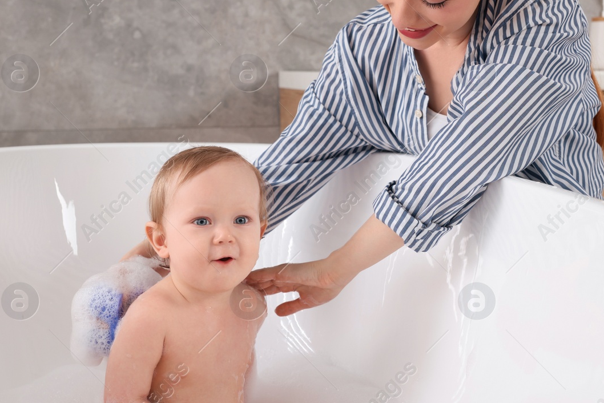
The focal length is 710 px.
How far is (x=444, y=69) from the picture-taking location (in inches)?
40.8

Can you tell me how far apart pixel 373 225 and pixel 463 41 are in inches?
12.0

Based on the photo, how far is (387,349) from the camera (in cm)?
110

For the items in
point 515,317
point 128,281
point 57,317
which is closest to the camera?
point 515,317

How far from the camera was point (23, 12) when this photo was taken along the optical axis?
1793mm

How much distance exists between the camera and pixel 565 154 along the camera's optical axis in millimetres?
987

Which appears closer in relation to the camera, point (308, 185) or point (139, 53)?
point (308, 185)

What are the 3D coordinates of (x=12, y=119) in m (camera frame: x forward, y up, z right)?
(1.85, 0.21, -0.72)

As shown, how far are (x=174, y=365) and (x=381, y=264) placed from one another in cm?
39

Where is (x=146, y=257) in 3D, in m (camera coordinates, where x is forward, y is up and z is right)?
(1.08, -0.08, -0.23)

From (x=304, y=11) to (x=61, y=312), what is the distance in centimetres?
105

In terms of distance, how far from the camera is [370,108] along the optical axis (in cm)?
111

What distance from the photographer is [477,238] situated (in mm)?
943

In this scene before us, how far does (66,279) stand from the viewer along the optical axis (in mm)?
1314

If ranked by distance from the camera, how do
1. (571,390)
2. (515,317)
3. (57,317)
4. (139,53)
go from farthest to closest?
(139,53) → (57,317) → (515,317) → (571,390)

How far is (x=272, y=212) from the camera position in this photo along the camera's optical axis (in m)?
1.12

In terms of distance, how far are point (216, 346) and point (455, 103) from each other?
1.44ft

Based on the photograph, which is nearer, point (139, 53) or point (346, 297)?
point (346, 297)

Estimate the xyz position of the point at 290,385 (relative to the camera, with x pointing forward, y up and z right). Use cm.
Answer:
(112, -29, -2)

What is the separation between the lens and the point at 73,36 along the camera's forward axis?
1828 mm

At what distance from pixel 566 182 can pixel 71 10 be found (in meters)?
1.34

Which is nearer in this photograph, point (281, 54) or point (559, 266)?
point (559, 266)

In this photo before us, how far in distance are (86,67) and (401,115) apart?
106 centimetres
